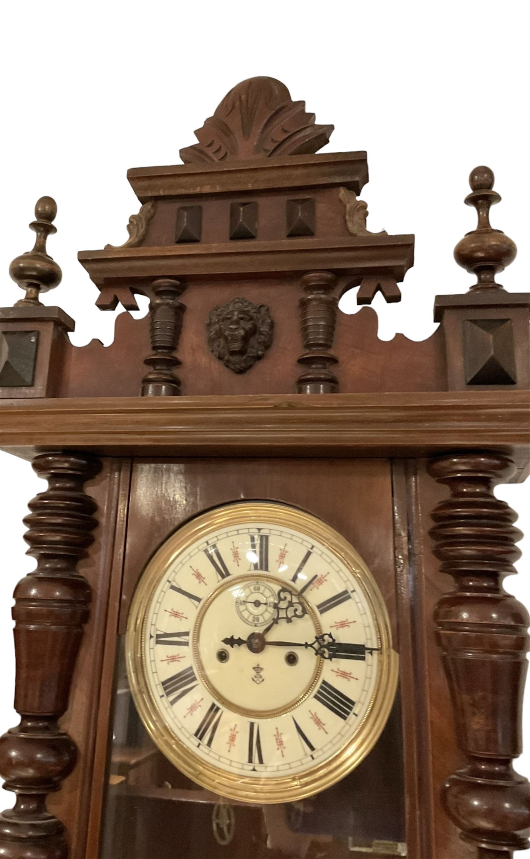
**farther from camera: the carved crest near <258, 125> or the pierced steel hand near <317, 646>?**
the carved crest

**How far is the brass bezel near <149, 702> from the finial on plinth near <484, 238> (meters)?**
0.404 meters

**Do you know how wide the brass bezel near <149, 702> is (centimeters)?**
20.8 centimeters

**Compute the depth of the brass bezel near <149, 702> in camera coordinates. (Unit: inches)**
24.5 inches

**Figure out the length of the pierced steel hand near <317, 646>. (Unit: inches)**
4.2 inches

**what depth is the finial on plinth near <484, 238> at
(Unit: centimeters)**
63.0 centimeters

